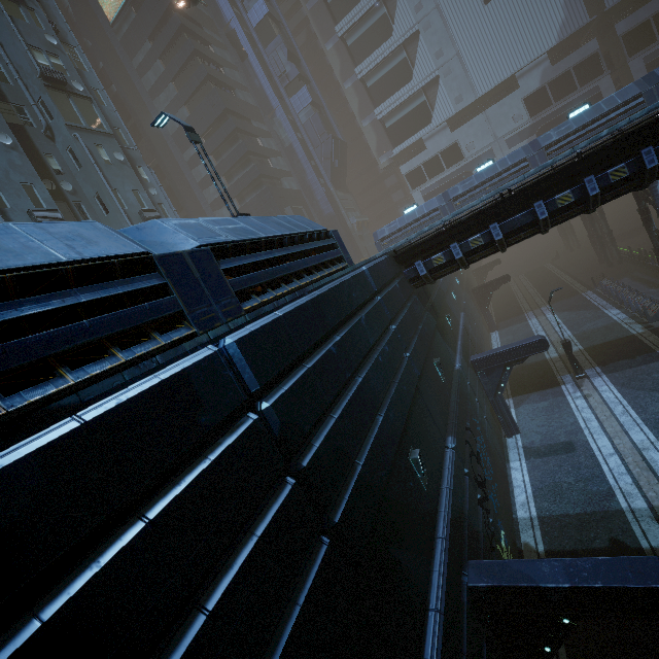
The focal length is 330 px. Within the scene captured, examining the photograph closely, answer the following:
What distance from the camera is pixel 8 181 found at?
616 inches

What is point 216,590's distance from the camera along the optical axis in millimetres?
2920

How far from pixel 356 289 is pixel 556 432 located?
15167mm

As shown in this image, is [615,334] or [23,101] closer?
[23,101]

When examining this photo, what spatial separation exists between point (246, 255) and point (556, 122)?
166 ft

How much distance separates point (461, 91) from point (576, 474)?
46844 mm

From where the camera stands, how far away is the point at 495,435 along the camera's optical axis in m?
17.0

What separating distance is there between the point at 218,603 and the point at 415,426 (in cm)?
652

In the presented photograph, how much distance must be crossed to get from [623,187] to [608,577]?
10.0 meters

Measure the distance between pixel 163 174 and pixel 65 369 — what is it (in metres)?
45.2

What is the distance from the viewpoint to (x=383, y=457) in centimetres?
615

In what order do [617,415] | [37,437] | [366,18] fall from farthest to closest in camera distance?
[366,18] > [617,415] > [37,437]

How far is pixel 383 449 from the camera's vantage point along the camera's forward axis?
627 centimetres

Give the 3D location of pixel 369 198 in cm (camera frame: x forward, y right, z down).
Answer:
(6450, 776, -2570)

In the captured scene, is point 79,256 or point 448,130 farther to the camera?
point 448,130

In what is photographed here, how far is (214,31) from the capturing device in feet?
139

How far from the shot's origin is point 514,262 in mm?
60562

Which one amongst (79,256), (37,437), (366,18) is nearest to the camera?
(37,437)

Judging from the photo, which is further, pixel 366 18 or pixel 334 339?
pixel 366 18

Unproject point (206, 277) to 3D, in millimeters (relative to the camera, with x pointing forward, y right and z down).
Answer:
(4762, -1778, -751)

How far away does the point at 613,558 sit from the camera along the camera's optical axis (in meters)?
6.17

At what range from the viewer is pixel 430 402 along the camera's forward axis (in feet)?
33.9

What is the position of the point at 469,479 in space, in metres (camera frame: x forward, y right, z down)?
(9.89, 4.19, 4.50)
